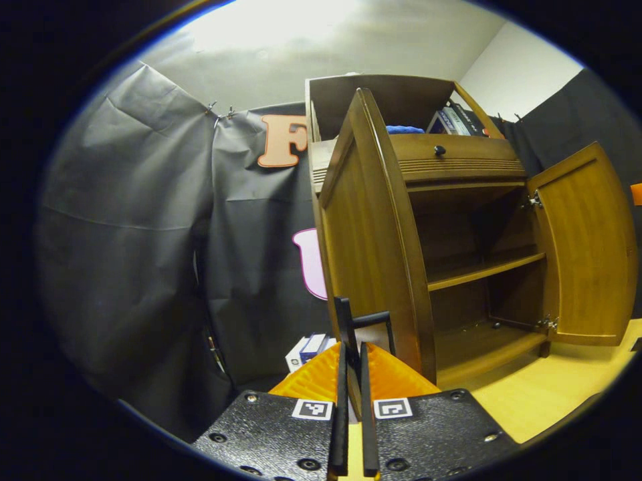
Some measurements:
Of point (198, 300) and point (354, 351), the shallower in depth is point (354, 351).
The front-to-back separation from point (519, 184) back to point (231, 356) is 20.3 cm.
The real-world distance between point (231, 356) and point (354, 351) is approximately 63.8 cm.
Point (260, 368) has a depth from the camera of 57.9 cm.
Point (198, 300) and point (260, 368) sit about 32.4 cm from each other.
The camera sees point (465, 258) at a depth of 64.9 cm.
